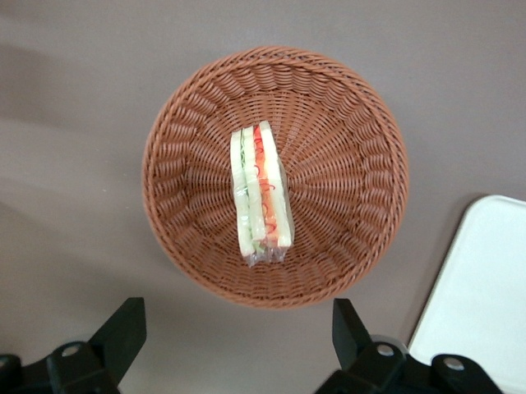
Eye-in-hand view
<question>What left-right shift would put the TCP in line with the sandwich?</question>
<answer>0.4 inches to the right</answer>
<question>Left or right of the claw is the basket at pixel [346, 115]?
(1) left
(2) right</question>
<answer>(2)</answer>
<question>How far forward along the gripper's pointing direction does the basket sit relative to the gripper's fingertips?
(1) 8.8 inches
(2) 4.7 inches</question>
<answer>(1)</answer>
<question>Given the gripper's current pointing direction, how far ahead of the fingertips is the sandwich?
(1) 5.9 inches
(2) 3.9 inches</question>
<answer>(1)</answer>
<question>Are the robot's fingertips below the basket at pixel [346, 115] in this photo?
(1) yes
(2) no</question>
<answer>(1)</answer>
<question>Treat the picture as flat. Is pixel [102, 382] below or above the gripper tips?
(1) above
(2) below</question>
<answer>(2)</answer>
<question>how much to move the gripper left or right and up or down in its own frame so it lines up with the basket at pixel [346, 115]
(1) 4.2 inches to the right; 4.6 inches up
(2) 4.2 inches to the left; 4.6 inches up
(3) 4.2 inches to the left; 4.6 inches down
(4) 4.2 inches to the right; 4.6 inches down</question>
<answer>(1)</answer>
